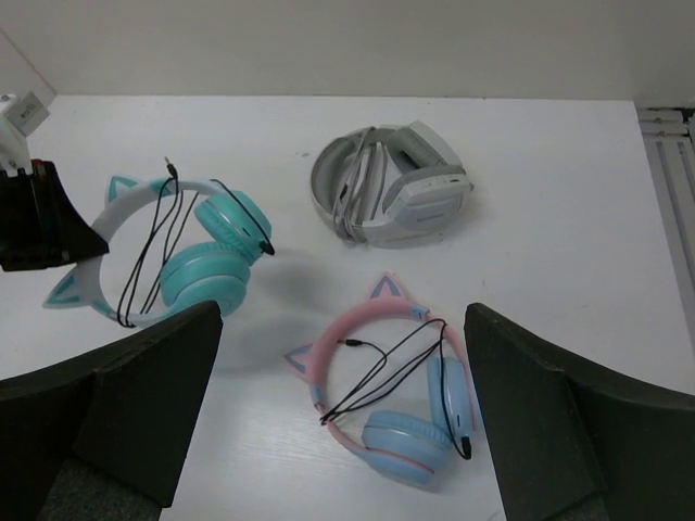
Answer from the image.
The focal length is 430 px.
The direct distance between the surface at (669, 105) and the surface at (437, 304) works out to 520 mm.
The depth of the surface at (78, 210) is 698 mm.
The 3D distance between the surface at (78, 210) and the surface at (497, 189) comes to 671 mm.
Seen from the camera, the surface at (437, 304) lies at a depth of 542 mm.
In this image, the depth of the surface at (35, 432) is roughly 65 mm.
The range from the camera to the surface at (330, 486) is 450 mm.
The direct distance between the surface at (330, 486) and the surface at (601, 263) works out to 427 mm.
